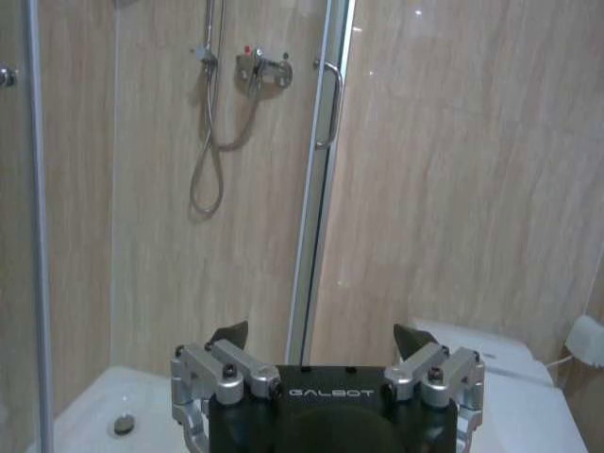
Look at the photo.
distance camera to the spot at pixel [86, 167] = 110.3cm
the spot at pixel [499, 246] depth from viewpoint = 122.2cm
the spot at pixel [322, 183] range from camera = 83.1cm
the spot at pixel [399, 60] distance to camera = 114.6cm
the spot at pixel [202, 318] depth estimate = 131.1cm
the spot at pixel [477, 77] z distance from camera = 114.3cm
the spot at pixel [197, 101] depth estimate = 119.3cm
